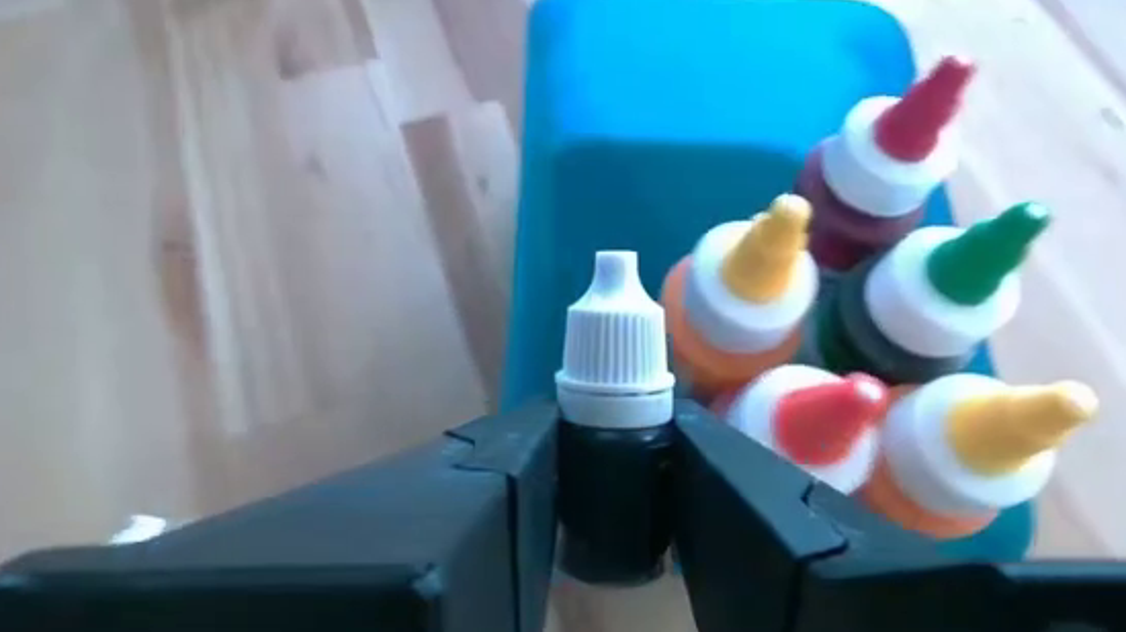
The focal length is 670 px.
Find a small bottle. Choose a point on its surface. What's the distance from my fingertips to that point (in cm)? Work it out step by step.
Where the fingertips would meet: at (620, 423), depth ≈ 10.9 cm
Small bottle: at (977, 430), depth ≈ 12.4 cm
Ahead = object depth - fingertip depth = 12.4 - 10.9 = 1.5 cm
Right of the fingertips ≈ 6.8 cm
Down from the fingertips ≈ 0.4 cm
Total distance = √(ahead² + right² + down²) = √(1.5² + 6.8² + 0.4²) = 7.0 cm
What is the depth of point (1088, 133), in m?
0.290
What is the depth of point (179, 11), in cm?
30.5
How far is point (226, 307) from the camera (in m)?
0.244
